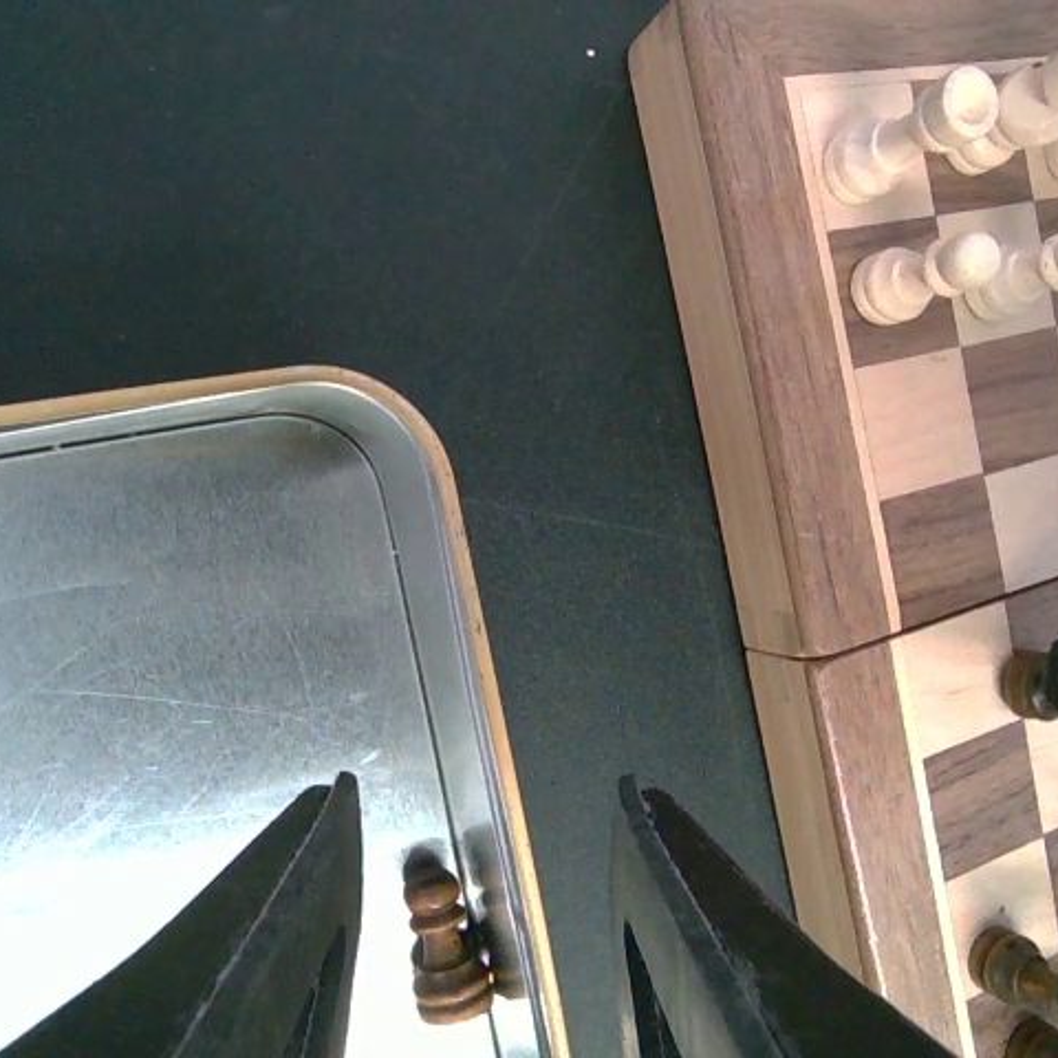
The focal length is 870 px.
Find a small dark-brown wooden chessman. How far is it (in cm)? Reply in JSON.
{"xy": [448, 970], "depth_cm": 16.9}
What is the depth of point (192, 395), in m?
0.115
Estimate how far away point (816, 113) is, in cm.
18.2
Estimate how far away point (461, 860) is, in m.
0.179
